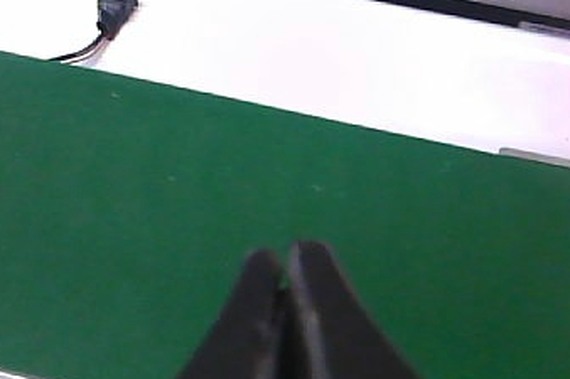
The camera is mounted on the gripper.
Q1. Straight-line distance, gripper fingertips to the small black connector seen at (118, 2)? Use centimetres.
A1. 42.2 cm

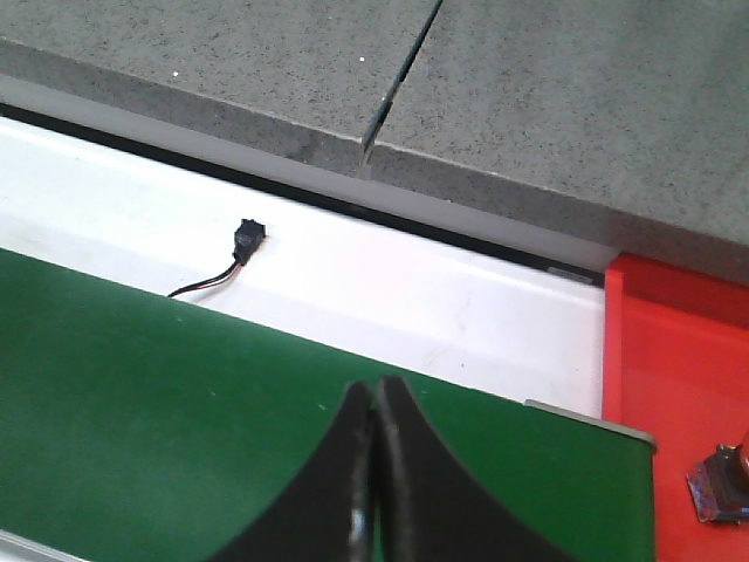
Q2. Straight-line distance, gripper fingertips to the red tray seen at (677, 322)? Use centimetres.
A2. 44.7 cm

